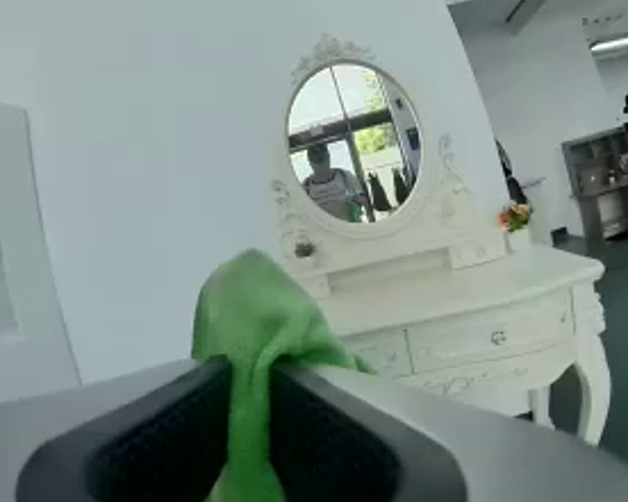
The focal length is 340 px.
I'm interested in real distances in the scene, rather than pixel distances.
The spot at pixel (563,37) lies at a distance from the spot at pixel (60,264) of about 5.5 m.
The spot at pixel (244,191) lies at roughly 1.2 m from the camera.
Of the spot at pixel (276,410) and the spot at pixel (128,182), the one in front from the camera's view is the spot at pixel (276,410).
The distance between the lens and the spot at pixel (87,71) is 1.2 m.
